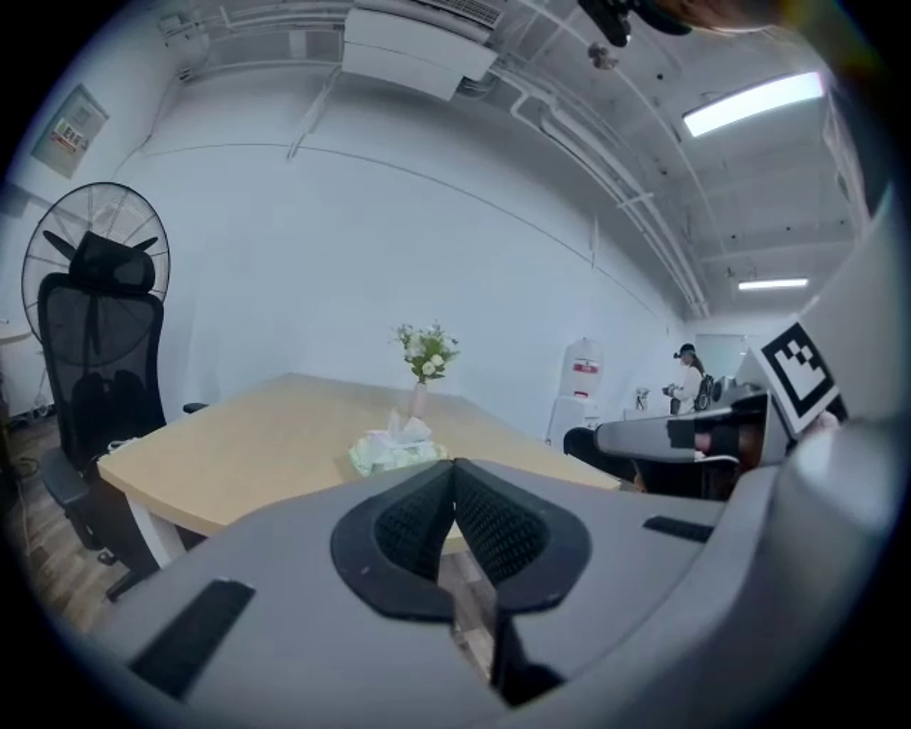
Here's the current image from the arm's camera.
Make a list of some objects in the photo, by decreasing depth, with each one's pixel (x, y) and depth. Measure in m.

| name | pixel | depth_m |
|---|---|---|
| pink flower vase | [419, 393] | 0.727 |
| white flower bouquet | [429, 352] | 0.662 |

